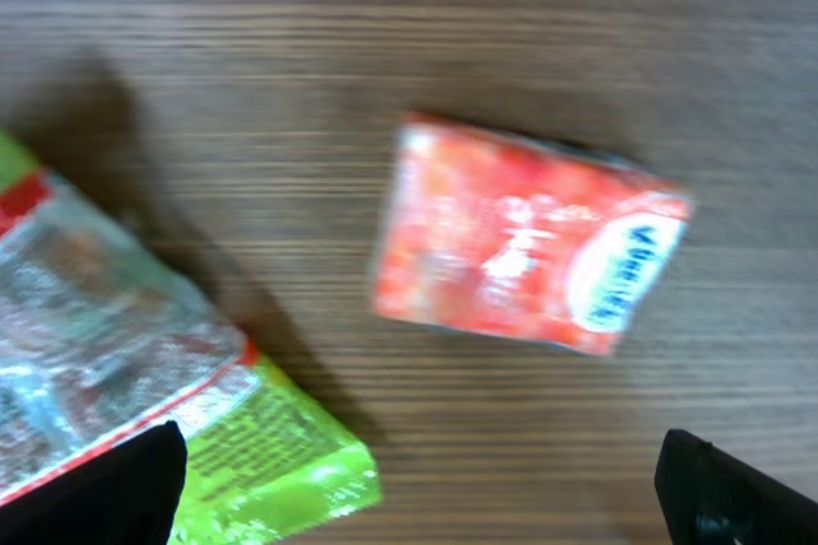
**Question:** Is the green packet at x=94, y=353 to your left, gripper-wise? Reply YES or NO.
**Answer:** YES.

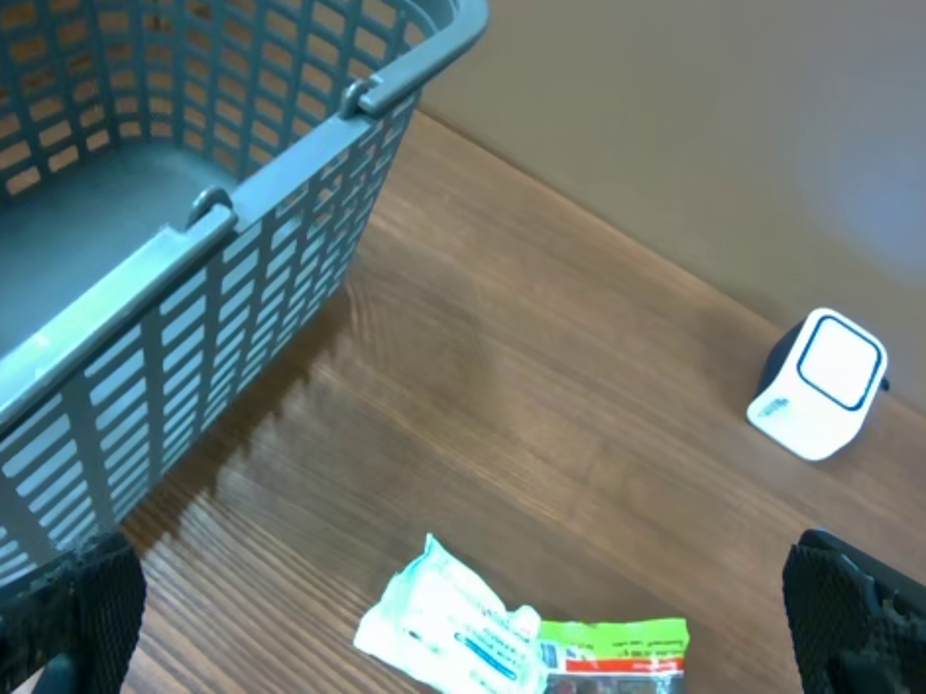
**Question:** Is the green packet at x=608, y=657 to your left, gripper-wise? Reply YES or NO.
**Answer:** NO.

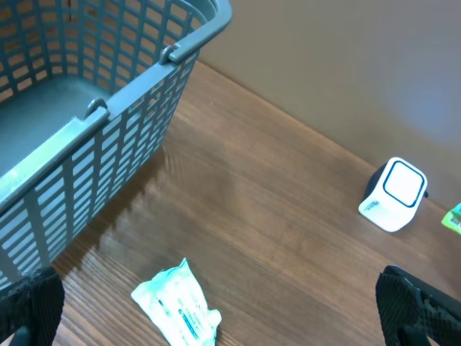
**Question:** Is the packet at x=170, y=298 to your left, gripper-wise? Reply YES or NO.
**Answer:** YES.

